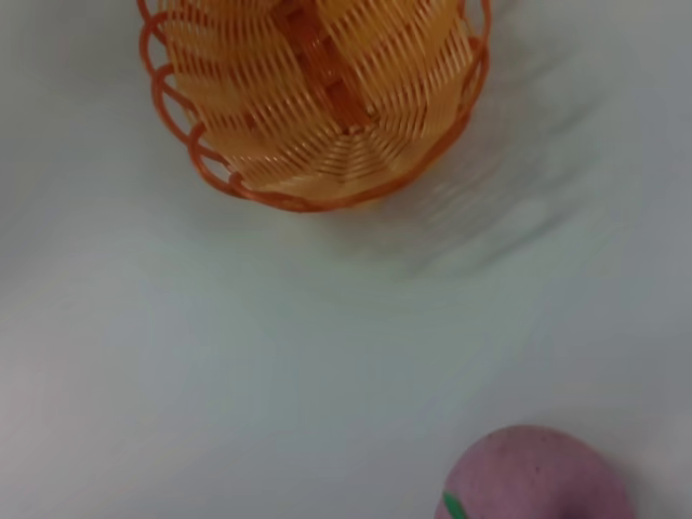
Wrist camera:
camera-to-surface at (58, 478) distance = 28.4 cm
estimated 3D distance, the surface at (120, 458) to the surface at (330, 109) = 17.6 cm
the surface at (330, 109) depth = 29.4 cm
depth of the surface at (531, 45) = 28.5 cm
